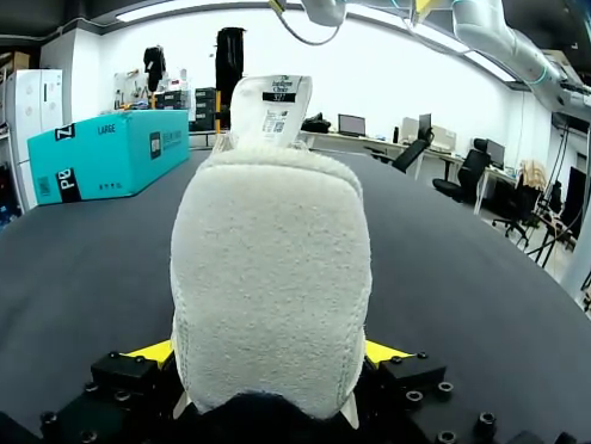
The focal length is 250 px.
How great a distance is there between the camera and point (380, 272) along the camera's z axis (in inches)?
8.98

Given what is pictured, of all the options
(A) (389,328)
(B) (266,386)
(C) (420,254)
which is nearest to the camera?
(B) (266,386)

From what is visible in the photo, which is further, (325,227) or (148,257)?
(148,257)

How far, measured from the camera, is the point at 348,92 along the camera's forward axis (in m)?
2.90

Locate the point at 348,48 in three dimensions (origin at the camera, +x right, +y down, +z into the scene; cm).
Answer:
(74.2, -228.6, 269.3)

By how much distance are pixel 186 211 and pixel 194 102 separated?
2.98m

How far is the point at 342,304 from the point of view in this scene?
6.6cm

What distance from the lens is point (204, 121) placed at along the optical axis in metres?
2.49

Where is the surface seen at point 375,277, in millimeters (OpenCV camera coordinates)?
(74, 49, 220)

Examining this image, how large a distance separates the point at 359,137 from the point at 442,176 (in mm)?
1729

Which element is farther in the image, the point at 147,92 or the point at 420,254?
the point at 147,92

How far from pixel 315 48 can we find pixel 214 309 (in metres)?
3.45

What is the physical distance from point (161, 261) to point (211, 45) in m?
3.42

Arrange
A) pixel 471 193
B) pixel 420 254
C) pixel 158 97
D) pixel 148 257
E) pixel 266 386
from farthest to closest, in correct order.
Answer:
pixel 471 193 > pixel 158 97 > pixel 420 254 > pixel 148 257 > pixel 266 386

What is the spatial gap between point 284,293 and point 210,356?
0.03 metres

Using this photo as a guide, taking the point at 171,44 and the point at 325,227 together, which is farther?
the point at 171,44

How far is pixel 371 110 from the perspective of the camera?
301.3 cm

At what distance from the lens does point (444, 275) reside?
231mm

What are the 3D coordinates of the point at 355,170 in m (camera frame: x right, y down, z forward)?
(0.166, -0.145, 0.678)

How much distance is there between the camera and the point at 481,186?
3.26 metres

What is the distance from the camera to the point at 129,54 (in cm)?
236.7

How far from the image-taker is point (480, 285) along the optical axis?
215 millimetres

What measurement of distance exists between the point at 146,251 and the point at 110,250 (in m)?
0.05
